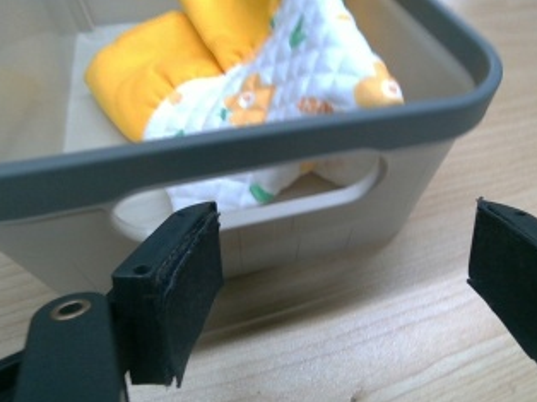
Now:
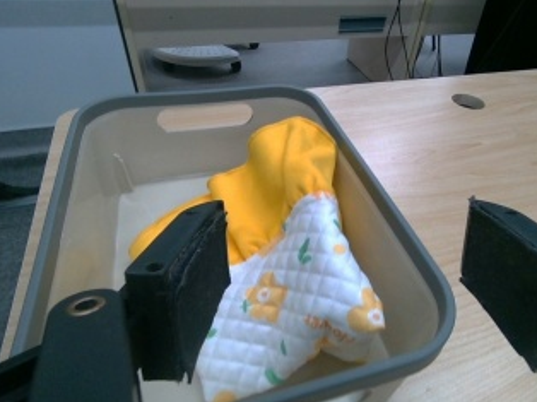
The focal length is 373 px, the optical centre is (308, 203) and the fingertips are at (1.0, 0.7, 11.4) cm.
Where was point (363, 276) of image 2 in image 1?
[374, 53]
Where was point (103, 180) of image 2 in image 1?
[55, 16]
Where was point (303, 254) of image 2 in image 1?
[296, 35]
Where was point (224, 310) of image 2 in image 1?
[199, 123]
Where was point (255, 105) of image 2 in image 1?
out of view
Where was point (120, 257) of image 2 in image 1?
[77, 89]
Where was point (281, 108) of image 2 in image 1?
out of view
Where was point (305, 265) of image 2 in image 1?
[299, 47]
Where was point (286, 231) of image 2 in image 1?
[275, 26]
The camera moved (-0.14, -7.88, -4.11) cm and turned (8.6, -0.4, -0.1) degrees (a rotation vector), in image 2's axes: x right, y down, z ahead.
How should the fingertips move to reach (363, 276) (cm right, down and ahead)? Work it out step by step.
Match in image 1: (374, 53)
Lens distortion: small
Corrected for the turn = (374, 53) rotated by (-8.6, 0.4, 0.1) degrees = (374, 115)
Disparity in y = 115 - 276 = -161 px
Pixels from centre = 115 - 203 = -88 px
Depth = (focal length * move down - pixels from centre * move ahead) / disparity = (373 * (-7.88) - (-88) * (-4.11)) / (-161) = (-2939.24 - 361.68) / (-161) = -3300.92 / (-161) = 20.5 cm
Right of the camera = (x - centre x) * depth / focal length = (363 - 308) * 20.5 / 373 = 3.0 cm
Down from the camera = (y - centre y) * depth / focal length = (276 - 203) * 20.5 / 373 = 4.0 cm
From the fingertips = (right, down, depth) - fingertips = (3.0, 4.0, 20.5) - (1.0, 0.7, 11.4) = (2.0, 3.3, 9.1) cm
Would closing now pinch that exact spot? no
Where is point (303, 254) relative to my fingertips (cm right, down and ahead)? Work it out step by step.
Match in image 1: (296, 35)
Lens distortion: small
Corrected for the turn = (296, 35) rotated by (-8.6, 0.4, 0.1) degrees = (299, 99)
Disparity in y = 99 - 254 = -155 px
Pixels from centre = 99 - 203 = -104 px
Depth = (focal length * move down - pixels from centre * move ahead) / disparity = (373 * (-7.88) - (-104) * (-4.11)) / (-155) = (-2939.24 - 427.44) / (-155) = -3366.68 / (-155) = 21.7 cm
Right of the camera = (x - centre x) * depth / focal length = (303 - 308) * 21.7 / 373 = -0.3 cm
Down from the camera = (y - centre y) * depth / focal length = (254 - 203) * 21.7 / 373 = 3.0 cm
From the fingertips = (right, down, depth) - fingertips = (-0.3, 3.0, 21.7) - (1.0, 0.7, 11.4) = (-1.3, 2.3, 10.3) cm
Would closing now pinch that exact spot? no
